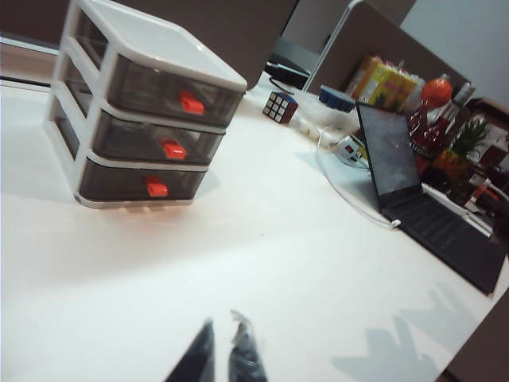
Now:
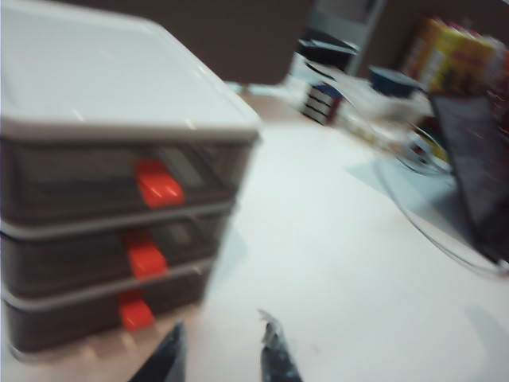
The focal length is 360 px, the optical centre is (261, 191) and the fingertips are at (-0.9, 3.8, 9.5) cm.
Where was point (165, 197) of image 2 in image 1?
[194, 109]
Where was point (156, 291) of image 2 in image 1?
[168, 182]
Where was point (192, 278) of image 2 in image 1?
[189, 180]
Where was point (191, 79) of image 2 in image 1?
[203, 55]
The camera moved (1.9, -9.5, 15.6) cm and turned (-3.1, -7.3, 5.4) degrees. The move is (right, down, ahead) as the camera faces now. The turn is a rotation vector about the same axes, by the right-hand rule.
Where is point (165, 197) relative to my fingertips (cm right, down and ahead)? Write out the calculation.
Same point in image 1: (194, 109)
Lens distortion: small
Corrected for the turn = (194, 109) rotated by (3.1, 7.3, -5.4) degrees = (232, 94)
Parallax in y = 94 − 197 = -103 px
Pixels from centre = 94 − 191 = -97 px
Depth = (focal length × move down − pixels from centre × move ahead) / parallax = (360 × (-9.5) − (-97) × 15.6) / (-103) = (-3420 − (-1513.2)) / (-103) = -1906.8 / (-103) = 18.5 cm
Right of the camera = (x − centre x) × depth / focal length = (165 − 261) × 18.5 / 360 = -4.9 cm
Down from the camera = (y − centre y) × depth / focal length = (197 − 191) × 18.5 / 360 = 0.3 cm
Offset = (right, down, depth) − fingertips = (-4.9, 0.3, 18.5) − (-0.9, 3.8, 9.5) = (-4.0, -3.5, 9.0) cm
Between the fingers? no
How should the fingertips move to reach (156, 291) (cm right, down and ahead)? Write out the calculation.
Same point in image 1: (168, 182)
Lens distortion: small
Corrected for the turn = (168, 182) rotated by (3.1, 7.3, -5.4) degrees = (214, 169)
Parallax in y = 169 − 291 = -122 px
Pixels from centre = 169 − 191 = -22 px
Depth = (focal length × move down − pixels from centre × move ahead) / parallax = (360 × (-9.5) − (-22) × 15.6) / (-122) = (-3420 − (-343.2)) / (-122) = -3076.8 / (-122) = 25.2 cm
Right of the camera = (x − centre x) × depth / focal length = (156 − 261) × 25.2 / 360 = -7.3 cm
Down from the camera = (y − centre y) × depth / focal length = (291 − 191) × 25.2 / 360 = 7.0 cm
Offset = (right, down, depth) − fingertips = (-7.3, 7.0, 25.2) − (-0.9, 3.8, 9.5) = (-6.4, 3.2, 15.7) cm
Between the fingers? no
